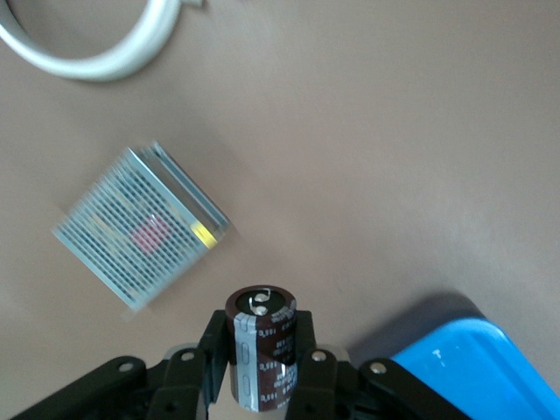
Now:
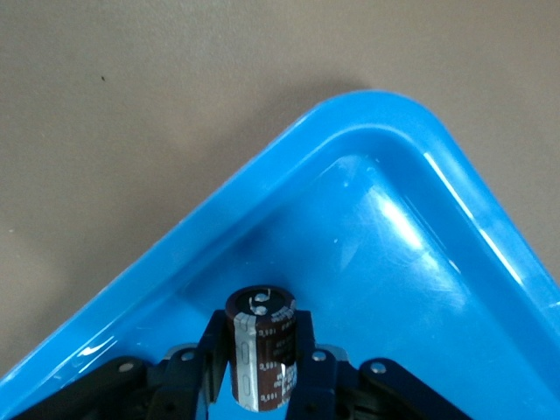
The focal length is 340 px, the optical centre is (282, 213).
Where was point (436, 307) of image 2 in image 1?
[495, 392]
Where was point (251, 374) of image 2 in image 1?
moved
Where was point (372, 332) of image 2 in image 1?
[461, 402]
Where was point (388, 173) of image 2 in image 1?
[474, 336]
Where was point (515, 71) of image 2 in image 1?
[536, 292]
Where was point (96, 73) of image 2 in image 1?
[339, 289]
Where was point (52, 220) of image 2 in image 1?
hidden
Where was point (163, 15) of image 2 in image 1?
[373, 268]
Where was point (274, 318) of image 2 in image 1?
moved
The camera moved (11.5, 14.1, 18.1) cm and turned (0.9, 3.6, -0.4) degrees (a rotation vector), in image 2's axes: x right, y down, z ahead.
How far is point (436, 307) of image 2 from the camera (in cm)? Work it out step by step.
Same point in image 1: (495, 392)
Lens distortion: small
Without the rotation = (495, 392) rotated by (-0.9, -3.6, 0.4) degrees = (467, 394)
Parallax in y = 394 - 307 = 87 px
Pixels from centre = 394 - 213 = 181 px
Depth = (focal length * move down - pixels from centre * move ahead) / parallax = (340 * 14.1 - 181 * 18.1) / 87 = (4794 - 3276.1) / 87 = 1517.9 / 87 = 17.4 cm
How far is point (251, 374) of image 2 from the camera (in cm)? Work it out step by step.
Same point in image 1: it moved, so can't triangulate
Depth ≈ 13.8 cm
